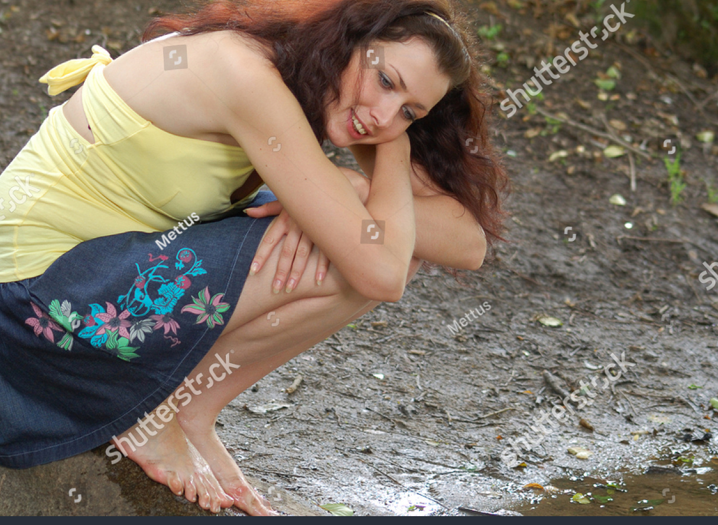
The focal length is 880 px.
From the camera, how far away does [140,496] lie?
2188 mm

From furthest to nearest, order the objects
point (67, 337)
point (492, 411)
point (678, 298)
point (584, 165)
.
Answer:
point (584, 165)
point (678, 298)
point (492, 411)
point (67, 337)

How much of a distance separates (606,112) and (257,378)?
383 centimetres

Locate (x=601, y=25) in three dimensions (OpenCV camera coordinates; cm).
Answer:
(169, -165, 606)

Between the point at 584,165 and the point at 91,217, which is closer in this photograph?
the point at 91,217

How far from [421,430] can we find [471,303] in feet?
3.43

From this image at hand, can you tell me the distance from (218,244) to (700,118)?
14.6 feet

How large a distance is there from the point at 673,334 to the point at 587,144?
5.47 feet

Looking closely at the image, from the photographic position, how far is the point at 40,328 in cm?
203

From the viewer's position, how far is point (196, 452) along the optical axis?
7.63ft

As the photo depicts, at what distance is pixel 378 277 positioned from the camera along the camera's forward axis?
2067 mm

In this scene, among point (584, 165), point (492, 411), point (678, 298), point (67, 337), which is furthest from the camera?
point (584, 165)

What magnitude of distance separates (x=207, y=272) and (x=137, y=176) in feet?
0.95

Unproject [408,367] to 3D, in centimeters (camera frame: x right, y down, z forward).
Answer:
(20, 42, 350)

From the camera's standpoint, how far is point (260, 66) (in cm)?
202

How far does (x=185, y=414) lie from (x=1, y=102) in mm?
3164

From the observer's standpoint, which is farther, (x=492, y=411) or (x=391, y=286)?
(x=492, y=411)

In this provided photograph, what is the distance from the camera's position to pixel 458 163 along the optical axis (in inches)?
94.9

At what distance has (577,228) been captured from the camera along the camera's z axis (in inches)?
182

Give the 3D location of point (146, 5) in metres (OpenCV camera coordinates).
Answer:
(-1.36, -1.65, 5.64)

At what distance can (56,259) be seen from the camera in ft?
6.83

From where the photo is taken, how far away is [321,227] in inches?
80.2

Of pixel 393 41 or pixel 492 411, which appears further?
pixel 492 411
